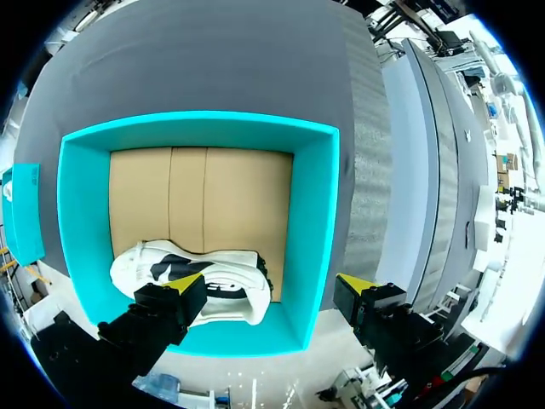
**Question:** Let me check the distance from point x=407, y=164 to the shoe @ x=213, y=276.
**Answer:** 62.5 cm

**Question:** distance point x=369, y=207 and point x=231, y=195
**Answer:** 28.8 cm

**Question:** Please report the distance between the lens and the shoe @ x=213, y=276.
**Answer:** 21.4 cm

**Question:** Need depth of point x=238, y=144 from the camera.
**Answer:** 25.6 cm

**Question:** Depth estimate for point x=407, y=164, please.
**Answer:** 45.7 cm

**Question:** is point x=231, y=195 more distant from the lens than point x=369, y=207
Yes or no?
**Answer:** No

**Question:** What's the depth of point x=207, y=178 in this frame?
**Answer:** 27.7 cm

